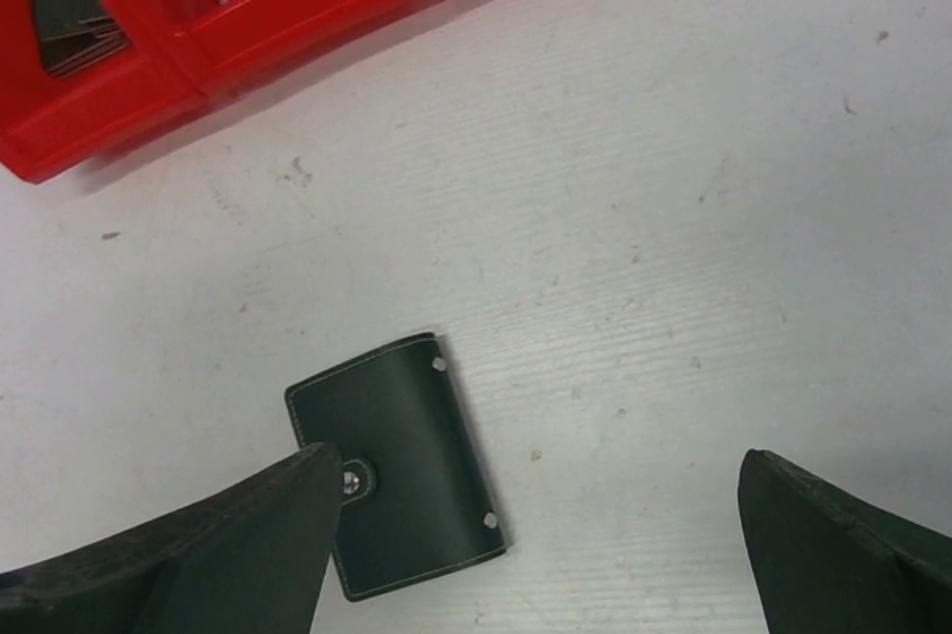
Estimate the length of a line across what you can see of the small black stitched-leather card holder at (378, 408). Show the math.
True span ≈ 10.3 cm
Edge pixels: (360, 357), (428, 578)
Apparent span = √((428 - 360)² + (578 - 357)²) = 231 px
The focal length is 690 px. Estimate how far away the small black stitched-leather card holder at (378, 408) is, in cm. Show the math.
Depth = focal length · true span / apparent span = 690 · 10.3 / 231 = 30.8 cm
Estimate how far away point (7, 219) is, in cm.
40.1
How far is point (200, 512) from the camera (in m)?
0.101
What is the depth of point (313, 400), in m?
0.315
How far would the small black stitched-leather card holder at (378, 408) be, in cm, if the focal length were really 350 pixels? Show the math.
Depth = focal length · true span / apparent span = 350 · 10.3 / 231 = 15.6 cm
